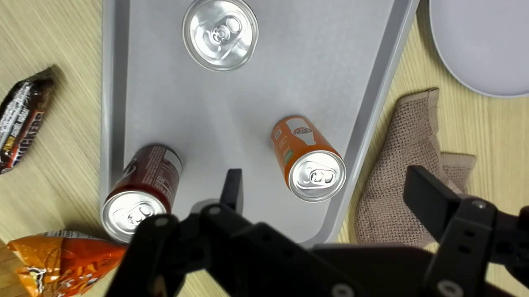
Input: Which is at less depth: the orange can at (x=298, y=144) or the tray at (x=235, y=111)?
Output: The orange can
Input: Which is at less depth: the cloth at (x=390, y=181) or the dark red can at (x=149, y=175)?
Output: The dark red can
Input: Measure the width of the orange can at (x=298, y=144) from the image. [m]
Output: 0.054 meters
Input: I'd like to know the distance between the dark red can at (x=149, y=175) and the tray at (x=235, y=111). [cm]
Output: 12.0 centimeters
